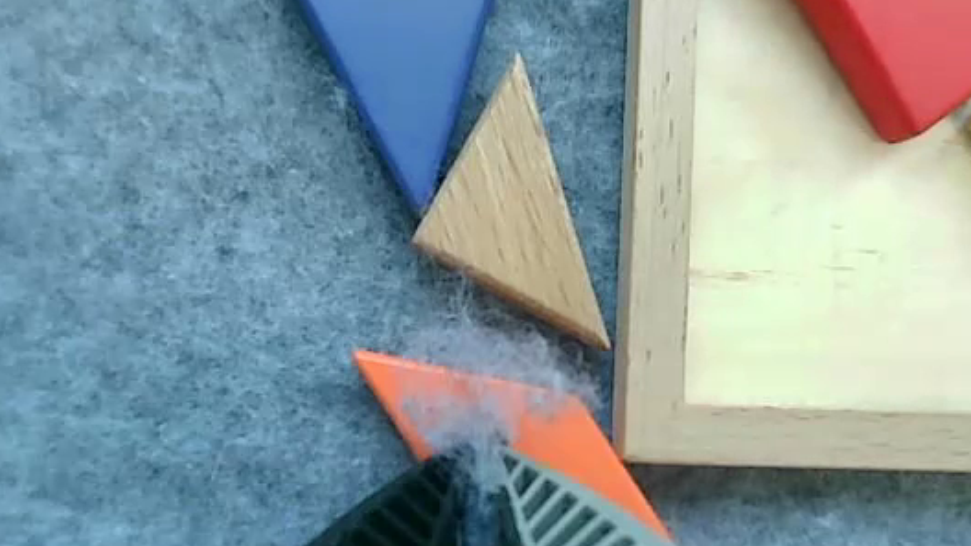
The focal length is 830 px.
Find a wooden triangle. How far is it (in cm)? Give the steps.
Location: (519, 217)
Opposite edges: (418, 247), (566, 201)
Apparent span = √((566 - 418)² + (247 - 201)²) = 155 px
Physical span ≈ 2.3 cm
Distance from the camera = focal length · physical span / apparent span = 830 · 2.3 / 155 = 12.3 cm
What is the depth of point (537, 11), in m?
0.137
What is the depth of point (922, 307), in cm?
14.0
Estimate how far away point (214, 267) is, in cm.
12.7
